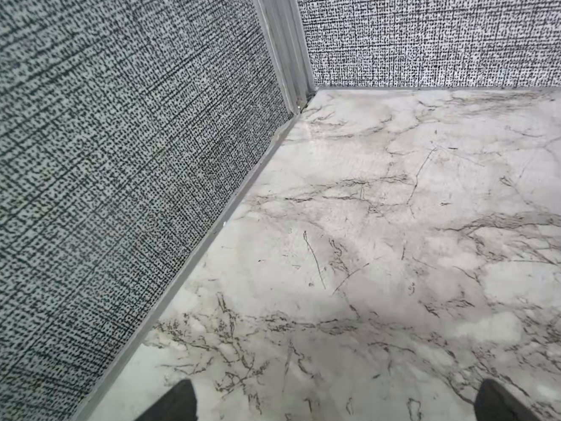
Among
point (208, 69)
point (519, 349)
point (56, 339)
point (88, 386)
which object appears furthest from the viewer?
point (208, 69)

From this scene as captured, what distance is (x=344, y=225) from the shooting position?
0.25 m

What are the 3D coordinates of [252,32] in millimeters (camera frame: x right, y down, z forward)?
(-32, -225, 416)

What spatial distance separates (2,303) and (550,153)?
457 millimetres

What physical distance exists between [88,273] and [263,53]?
339 mm

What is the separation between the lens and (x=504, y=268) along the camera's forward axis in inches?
6.95

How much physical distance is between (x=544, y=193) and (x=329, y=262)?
0.613ft

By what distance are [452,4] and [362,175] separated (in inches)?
9.27

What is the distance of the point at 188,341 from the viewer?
227 mm

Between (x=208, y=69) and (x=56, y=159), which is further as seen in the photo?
(x=208, y=69)

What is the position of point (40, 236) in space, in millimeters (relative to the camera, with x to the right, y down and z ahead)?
(-179, 20, 253)

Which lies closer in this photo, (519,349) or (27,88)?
(519,349)

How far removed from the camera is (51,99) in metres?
0.25

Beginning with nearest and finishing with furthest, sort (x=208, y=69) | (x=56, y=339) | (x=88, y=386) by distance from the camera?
(x=56, y=339), (x=88, y=386), (x=208, y=69)

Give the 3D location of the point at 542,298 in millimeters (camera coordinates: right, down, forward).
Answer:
(172, 54, 156)

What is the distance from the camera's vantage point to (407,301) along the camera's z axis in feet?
0.61

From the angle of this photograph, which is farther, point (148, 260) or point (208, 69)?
point (208, 69)

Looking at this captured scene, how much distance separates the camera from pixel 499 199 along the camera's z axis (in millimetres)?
213

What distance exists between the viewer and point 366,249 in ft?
0.74

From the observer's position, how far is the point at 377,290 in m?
0.20

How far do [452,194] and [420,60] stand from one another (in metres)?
0.23

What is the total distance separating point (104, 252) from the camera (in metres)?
0.29

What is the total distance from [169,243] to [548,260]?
354 mm
